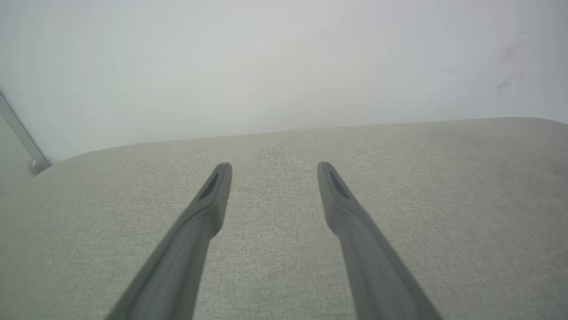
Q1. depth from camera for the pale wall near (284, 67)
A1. 54.5 cm.

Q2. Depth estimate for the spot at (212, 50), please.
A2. 51.3 cm.

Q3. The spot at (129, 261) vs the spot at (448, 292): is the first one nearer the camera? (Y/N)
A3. N.

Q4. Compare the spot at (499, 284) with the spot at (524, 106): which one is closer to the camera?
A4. The spot at (499, 284).

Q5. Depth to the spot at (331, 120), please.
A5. 62.8 cm.

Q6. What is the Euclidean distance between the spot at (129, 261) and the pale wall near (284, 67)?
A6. 49.2 cm.

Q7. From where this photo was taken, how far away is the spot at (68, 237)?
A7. 22.2 cm.

